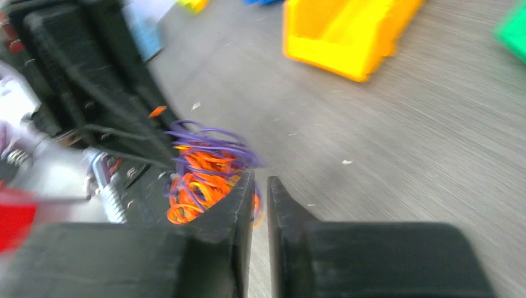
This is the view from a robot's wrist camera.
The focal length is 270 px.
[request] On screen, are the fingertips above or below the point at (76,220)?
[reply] above
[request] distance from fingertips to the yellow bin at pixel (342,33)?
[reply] 30.1 centimetres
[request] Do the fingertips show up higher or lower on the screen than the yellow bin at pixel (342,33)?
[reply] lower
